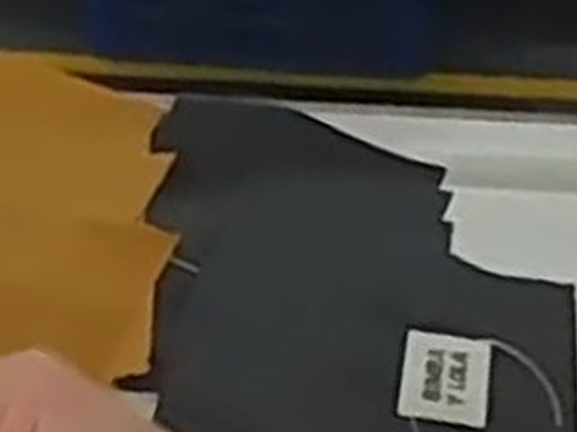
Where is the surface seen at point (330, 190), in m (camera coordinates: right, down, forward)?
(0.020, -0.013, 0.706)

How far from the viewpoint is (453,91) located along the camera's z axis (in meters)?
2.876

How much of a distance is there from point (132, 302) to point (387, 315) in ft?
0.364

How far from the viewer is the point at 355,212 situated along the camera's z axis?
2.252 feet

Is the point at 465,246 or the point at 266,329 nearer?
the point at 266,329

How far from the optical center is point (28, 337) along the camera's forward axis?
0.600 m

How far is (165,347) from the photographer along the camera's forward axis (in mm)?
596

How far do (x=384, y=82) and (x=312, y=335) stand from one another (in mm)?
2393

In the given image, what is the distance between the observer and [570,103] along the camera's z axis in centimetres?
281.7

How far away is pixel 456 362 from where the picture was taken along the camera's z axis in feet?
1.997

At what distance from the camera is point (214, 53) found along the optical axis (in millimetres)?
2875

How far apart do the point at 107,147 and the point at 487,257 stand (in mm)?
189

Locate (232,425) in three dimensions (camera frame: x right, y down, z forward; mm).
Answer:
(-23, 85, 572)

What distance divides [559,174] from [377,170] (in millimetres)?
91

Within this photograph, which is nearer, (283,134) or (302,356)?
(302,356)

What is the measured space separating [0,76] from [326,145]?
0.169 m

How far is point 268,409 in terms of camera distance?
58.2cm

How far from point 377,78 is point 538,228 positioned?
2.299 metres

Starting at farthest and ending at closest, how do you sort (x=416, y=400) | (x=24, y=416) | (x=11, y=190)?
(x=11, y=190)
(x=416, y=400)
(x=24, y=416)

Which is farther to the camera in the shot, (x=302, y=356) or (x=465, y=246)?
(x=465, y=246)

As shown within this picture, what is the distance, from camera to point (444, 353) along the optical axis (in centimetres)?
61.2

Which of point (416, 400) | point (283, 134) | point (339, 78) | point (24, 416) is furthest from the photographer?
point (339, 78)

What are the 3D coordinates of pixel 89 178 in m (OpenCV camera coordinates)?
(-0.094, -0.018, 0.665)
